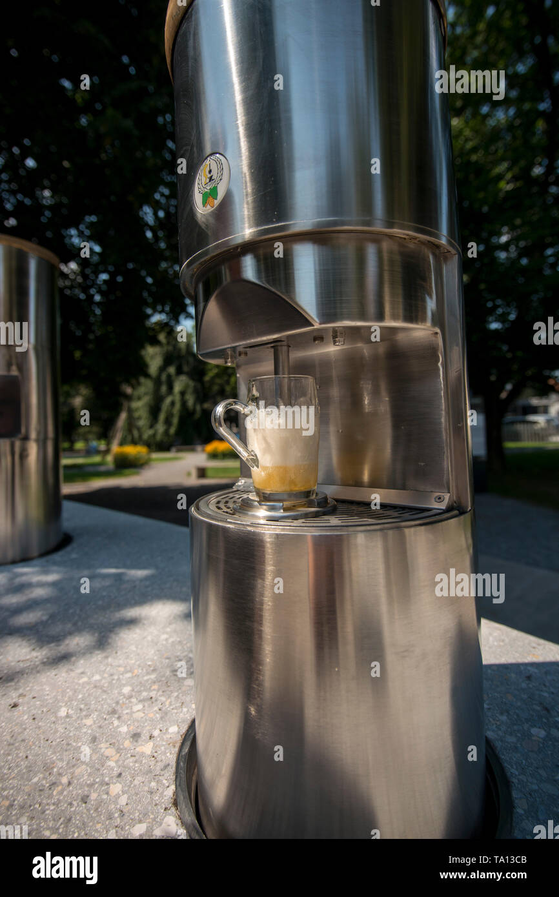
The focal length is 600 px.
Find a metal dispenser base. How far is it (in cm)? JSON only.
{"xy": [335, 673], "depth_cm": 59.6}
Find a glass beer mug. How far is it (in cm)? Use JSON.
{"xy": [277, 436], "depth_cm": 65.0}
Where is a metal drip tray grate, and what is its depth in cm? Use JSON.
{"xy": [329, 521], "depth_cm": 62.1}
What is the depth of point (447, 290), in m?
0.648
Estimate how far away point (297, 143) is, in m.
0.592
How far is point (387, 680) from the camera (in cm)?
59.8
